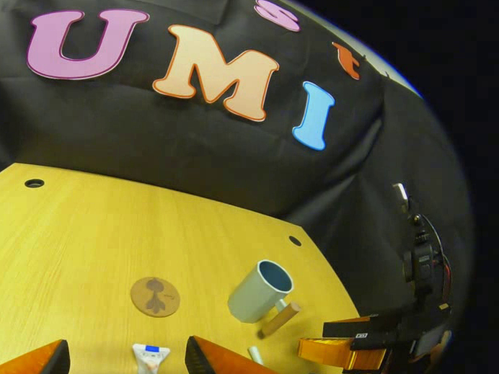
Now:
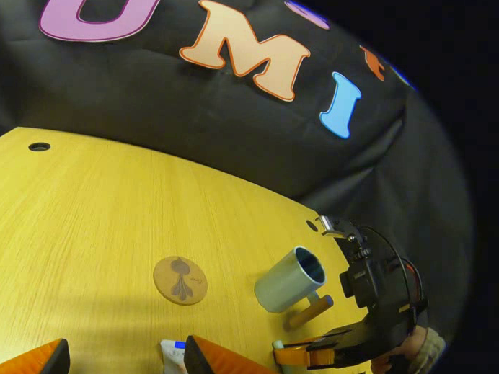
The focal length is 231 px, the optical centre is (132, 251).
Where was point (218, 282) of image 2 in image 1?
[191, 298]
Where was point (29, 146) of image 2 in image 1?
[26, 182]
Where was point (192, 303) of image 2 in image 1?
[165, 316]
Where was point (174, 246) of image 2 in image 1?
[151, 267]
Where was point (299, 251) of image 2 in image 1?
[264, 265]
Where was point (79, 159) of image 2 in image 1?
[69, 193]
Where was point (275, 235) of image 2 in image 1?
[251, 252]
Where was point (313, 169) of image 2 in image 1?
[292, 185]
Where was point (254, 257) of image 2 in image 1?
[229, 274]
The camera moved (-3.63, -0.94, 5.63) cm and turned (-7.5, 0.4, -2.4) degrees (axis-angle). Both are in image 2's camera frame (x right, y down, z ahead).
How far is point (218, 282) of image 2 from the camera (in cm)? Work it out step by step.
Match in image 1: (191, 298)
Lens distortion: too large to triangulate
Estimated depth ≈ 33.7 cm
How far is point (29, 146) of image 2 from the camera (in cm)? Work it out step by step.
Match in image 1: (26, 182)
Lens distortion: too large to triangulate
Estimated depth ≈ 47.2 cm
